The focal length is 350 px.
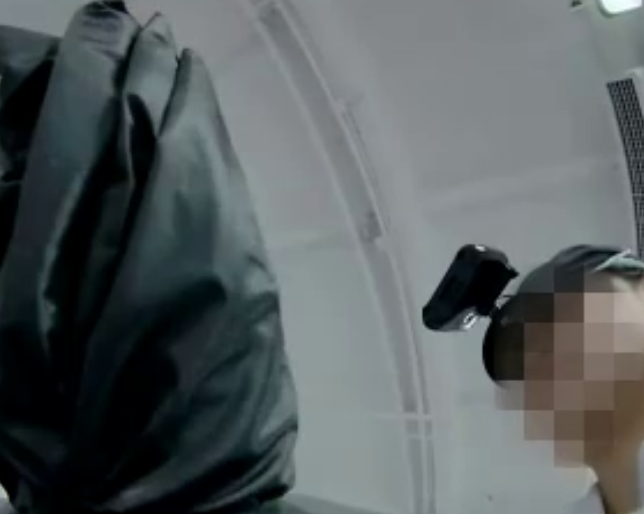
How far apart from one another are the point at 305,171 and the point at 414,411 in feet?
6.29

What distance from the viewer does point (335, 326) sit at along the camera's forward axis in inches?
111.14

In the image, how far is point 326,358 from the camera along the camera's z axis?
2.96 m

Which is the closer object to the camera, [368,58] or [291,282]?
[368,58]

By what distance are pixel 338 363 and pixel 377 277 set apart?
2.842 feet

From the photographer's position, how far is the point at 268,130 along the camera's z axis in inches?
99.12

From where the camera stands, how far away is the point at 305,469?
139.60 inches

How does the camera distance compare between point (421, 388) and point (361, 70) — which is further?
point (421, 388)

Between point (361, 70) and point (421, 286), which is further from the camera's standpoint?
point (421, 286)

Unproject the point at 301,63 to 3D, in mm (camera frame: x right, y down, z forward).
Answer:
(-49, -1165, 2142)

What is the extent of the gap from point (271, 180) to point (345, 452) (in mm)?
2535

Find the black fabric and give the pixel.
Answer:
(123, 349)

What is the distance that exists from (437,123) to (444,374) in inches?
62.73

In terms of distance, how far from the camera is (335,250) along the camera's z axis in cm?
262.0

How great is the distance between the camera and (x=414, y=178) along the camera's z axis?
2.26 metres

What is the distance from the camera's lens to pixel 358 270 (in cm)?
259.3

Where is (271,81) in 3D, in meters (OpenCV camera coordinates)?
(-0.264, -1.192, 2.384)

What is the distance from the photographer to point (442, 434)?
2.69 m
